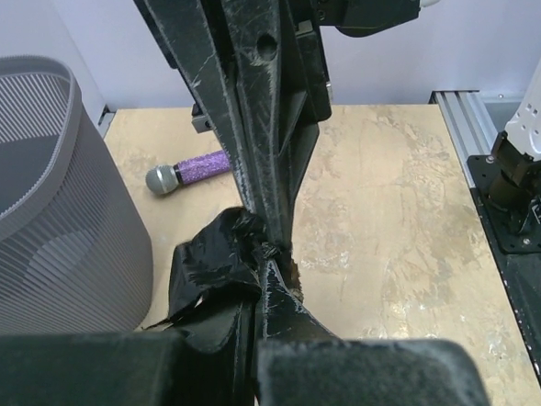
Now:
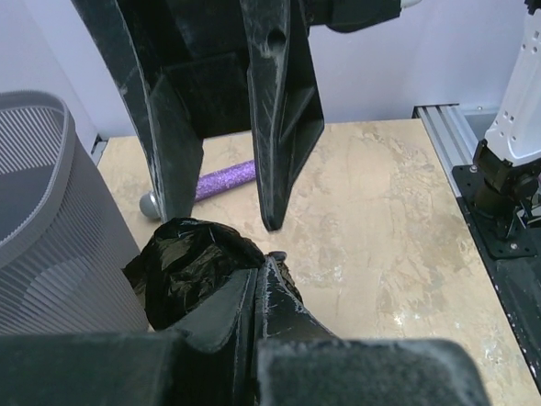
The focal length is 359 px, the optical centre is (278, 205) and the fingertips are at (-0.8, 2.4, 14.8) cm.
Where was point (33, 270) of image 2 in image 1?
[35, 243]
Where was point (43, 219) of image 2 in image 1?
[46, 192]
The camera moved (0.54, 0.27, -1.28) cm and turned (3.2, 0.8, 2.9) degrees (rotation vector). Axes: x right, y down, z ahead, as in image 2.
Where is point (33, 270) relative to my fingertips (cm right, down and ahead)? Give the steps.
Match in image 1: (35, 243)
Lens distortion: small
Without the rotation = (35, 243) rotated by (-3.2, -0.8, -2.9) degrees = (28, 277)
Parallax in y = 277 - 270 = 7 px, too small to triangulate
Estimated depth: about 30.0 cm
Right of the camera: about -20.8 cm
Down from the camera: about 5.5 cm
From the fingertips = (right, down, depth) - fingertips = (-20.8, 5.5, 30.0) - (-0.8, 2.4, 14.8) = (-20.0, 3.1, 15.2) cm
Between the fingers? no
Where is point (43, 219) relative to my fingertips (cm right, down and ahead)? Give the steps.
Match in image 1: (46, 192)
Lens distortion: small
Without the rotation = (46, 192) rotated by (-3.2, -0.8, -2.9) degrees = (39, 224)
Parallax in y = 224 - 219 = 5 px, too small to triangulate
Estimated depth: about 28.7 cm
Right of the camera: about -19.0 cm
Down from the camera: about 1.2 cm
From the fingertips = (right, down, depth) - fingertips = (-19.0, 1.2, 28.7) - (-0.8, 2.4, 14.8) = (-18.2, -1.2, 13.9) cm
Between the fingers? no
